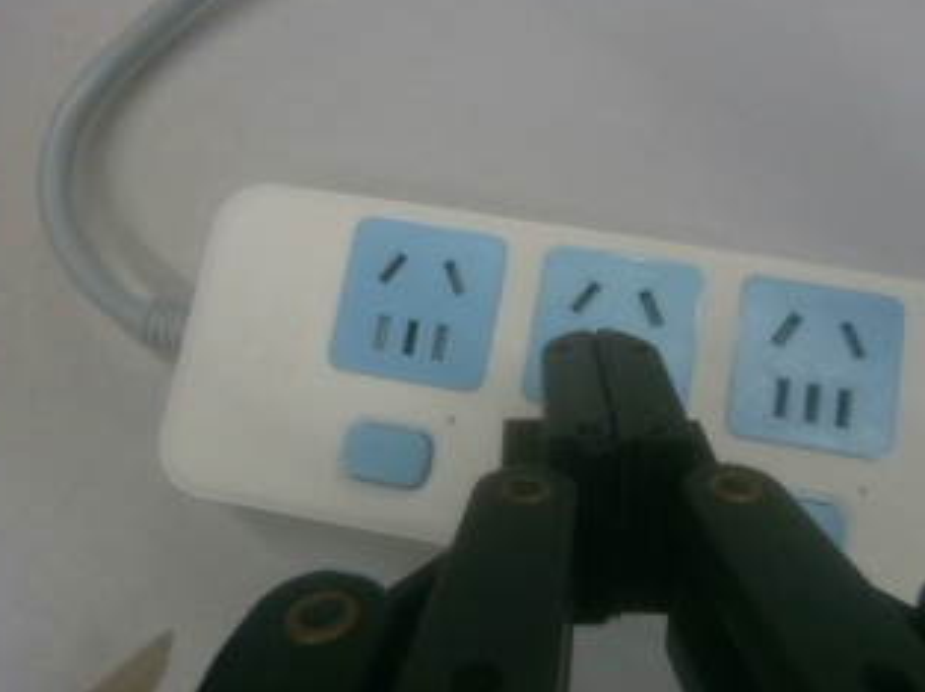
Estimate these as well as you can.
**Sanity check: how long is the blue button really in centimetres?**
1.8cm

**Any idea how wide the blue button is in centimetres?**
1.2cm

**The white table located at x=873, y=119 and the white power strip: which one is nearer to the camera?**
the white power strip

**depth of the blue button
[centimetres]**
13.1cm

